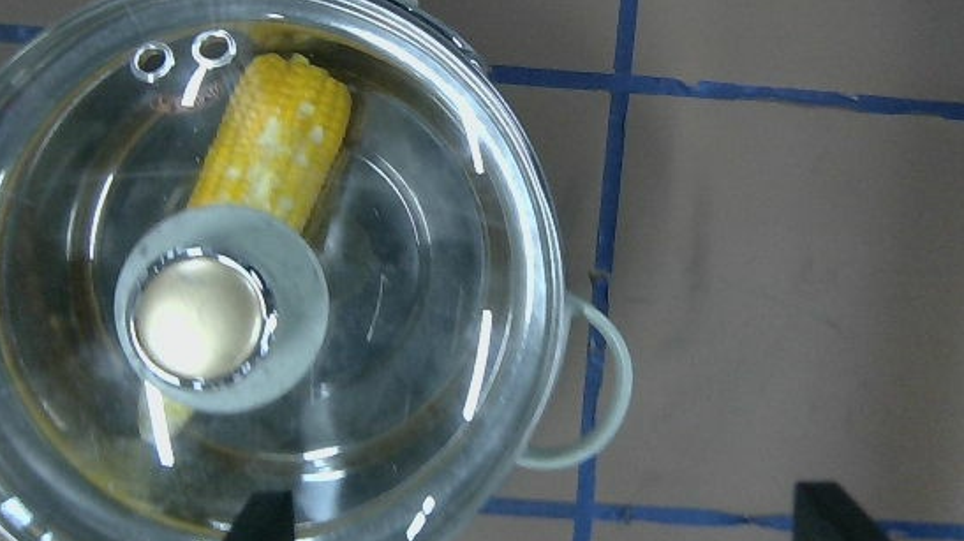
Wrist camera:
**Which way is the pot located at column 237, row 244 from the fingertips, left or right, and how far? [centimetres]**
From here, 8.8 centimetres to the left.

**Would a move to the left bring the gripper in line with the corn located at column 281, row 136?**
yes

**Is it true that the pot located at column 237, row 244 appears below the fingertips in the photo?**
No.

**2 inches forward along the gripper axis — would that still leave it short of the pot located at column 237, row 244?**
yes

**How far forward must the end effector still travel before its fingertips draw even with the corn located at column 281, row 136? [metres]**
Around 0.189 metres forward.

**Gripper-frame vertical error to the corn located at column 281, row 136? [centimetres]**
The gripper should go 6.9 centimetres up.

